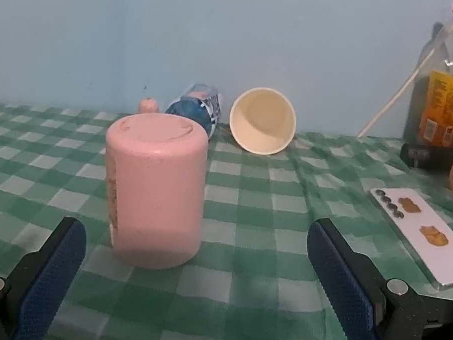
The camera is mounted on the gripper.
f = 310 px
> If the paper cup seen at (263, 121) is towed to the right on screen, is it being pulled toward the phone? Format: JSON
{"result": "yes"}
> With equal real widths, which would appear wider in the image: the phone or the crushed bottle seen at (197, 109)? Format: JSON
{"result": "the phone"}
> If the photo is flipped horizontally, on which side of the pink cup seen at (156, 192) would the paper cup seen at (263, 121) appear: right or left? Format: JSON
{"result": "left"}
> If you subtract the horizontal image position of the phone from that of the pink cup seen at (156, 192), measured from the left edge, is the result positive? Format: JSON
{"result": "no"}
> If the camera focused exactly on the crushed bottle seen at (197, 109), would the phone be blurred because it lies in front of the focus or behind the focus? Format: JSON
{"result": "in front of the focus"}
> A tight bounding box around the crushed bottle seen at (197, 109) must grow to also include the orange-capped bottle seen at (448, 86). Which side edge has to be pushed outward, the left or right one? Format: JSON
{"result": "right"}
